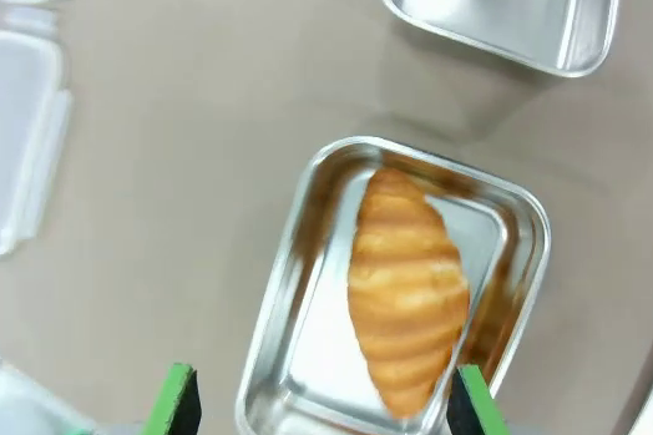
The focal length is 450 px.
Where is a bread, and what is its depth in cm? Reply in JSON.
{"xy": [409, 294], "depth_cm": 22.7}
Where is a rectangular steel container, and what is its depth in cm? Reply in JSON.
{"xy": [312, 413], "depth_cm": 27.6}
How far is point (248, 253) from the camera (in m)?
0.288
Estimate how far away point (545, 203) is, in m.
0.254
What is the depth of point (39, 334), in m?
0.330
